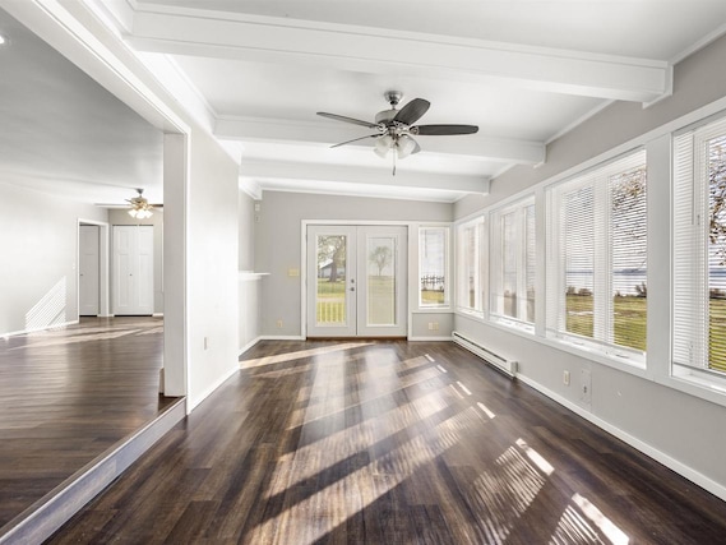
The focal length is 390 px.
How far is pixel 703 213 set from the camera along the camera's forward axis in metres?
2.24

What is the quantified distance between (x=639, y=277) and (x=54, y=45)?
378 cm

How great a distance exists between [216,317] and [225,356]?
56cm

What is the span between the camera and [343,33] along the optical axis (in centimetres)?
226

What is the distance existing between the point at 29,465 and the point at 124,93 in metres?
2.22

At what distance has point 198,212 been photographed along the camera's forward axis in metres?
3.59

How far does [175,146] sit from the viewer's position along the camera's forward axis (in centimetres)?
327

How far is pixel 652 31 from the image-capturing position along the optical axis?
2149 mm

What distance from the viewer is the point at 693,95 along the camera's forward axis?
227 cm

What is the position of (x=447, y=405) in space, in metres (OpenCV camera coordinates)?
(0.77, 1.21, 3.56)

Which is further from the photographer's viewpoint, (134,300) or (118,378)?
(134,300)

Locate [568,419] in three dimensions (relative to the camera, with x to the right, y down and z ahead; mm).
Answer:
(1699, 1212, 3199)

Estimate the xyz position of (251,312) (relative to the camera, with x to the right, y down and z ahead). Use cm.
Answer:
(-176, 63, 637)

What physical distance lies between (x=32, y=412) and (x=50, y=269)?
541 centimetres

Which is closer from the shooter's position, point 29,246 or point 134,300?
point 29,246

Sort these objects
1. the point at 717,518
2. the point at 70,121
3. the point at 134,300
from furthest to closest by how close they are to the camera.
the point at 134,300, the point at 70,121, the point at 717,518

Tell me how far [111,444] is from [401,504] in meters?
1.75

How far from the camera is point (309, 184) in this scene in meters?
6.35

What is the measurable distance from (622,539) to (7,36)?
422cm

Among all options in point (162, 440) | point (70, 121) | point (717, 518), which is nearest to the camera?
point (717, 518)

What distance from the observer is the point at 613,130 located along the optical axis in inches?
117

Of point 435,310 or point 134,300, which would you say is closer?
point 435,310

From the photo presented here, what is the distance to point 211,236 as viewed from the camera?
3.93 meters
